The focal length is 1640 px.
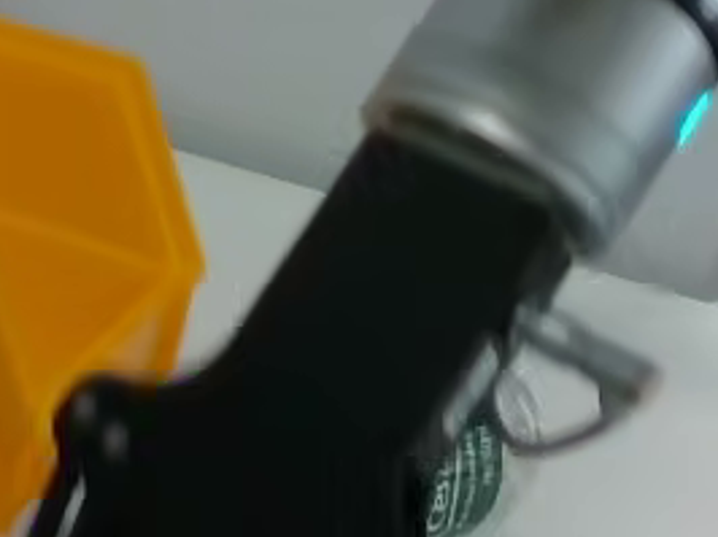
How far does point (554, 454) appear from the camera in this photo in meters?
0.611

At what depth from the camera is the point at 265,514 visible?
0.947 ft

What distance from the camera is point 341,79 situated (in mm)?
853

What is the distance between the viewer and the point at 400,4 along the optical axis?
83.6 centimetres

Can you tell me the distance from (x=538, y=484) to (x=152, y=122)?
187 millimetres

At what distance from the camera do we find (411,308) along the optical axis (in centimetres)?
30.2

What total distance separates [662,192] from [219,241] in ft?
0.779

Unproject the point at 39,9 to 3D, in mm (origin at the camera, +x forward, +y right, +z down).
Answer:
(874, -173, -140)

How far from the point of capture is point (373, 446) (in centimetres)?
29.1

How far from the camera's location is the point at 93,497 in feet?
0.977

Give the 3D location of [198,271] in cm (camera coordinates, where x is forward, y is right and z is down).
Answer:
(52.8, -5.2, 0.1)

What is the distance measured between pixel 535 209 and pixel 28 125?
0.819ft

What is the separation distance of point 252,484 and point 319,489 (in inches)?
0.48

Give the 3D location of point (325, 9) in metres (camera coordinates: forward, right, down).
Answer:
(0.844, -0.017, -0.134)

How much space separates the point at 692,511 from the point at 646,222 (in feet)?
0.891

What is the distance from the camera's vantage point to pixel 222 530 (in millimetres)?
290

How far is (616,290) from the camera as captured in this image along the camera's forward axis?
801mm
